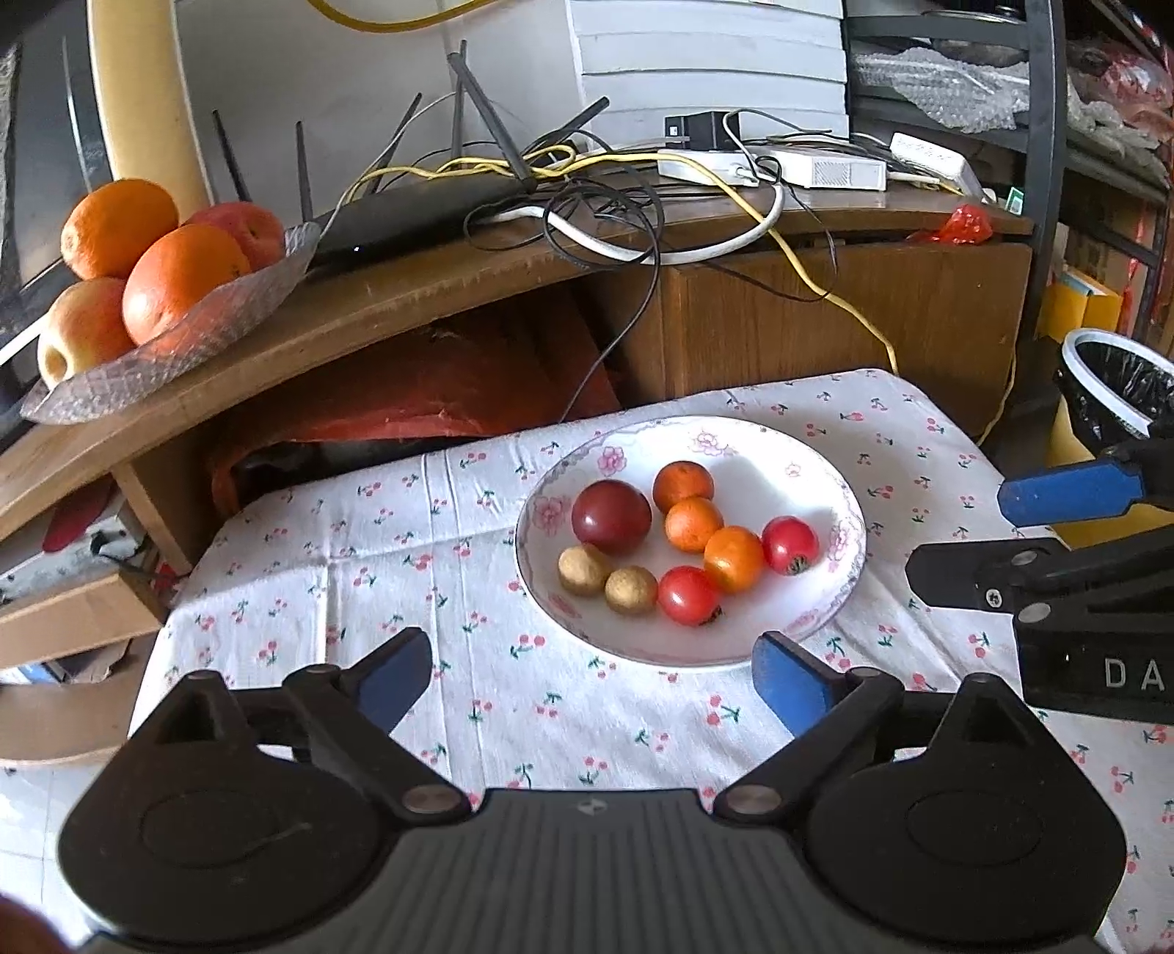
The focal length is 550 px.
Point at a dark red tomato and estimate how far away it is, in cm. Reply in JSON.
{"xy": [789, 541], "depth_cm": 25.7}
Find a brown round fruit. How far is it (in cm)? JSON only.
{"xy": [679, 481], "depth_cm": 29.9}
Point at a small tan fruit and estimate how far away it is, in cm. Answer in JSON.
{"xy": [585, 568], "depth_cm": 26.5}
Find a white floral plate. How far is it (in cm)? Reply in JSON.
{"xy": [764, 472], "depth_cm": 31.9}
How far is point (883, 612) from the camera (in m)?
0.251
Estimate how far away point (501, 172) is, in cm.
42.2
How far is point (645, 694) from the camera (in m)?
0.243
